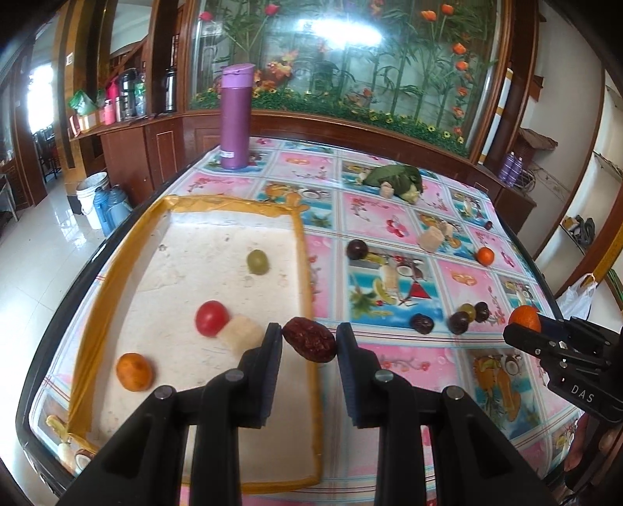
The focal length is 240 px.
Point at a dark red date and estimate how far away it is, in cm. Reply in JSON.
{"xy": [309, 345], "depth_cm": 11.4}
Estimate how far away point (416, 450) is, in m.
0.04
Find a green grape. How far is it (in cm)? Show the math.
Position in the image: (257, 262)
Edges: (254, 249), (260, 275)
Apparent span = √((260 − 254)² + (275 − 249)²) = 27 px
Physical span ≈ 2.8 cm
Depth = focal length × physical span / apparent span = 240 × 2.8 / 27 = 24.9 cm
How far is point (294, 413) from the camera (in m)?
0.16
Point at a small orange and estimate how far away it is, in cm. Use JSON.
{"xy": [134, 371], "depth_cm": 13.4}
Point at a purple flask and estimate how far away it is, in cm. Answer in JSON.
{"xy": [234, 116], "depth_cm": 36.8}
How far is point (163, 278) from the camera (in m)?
0.23
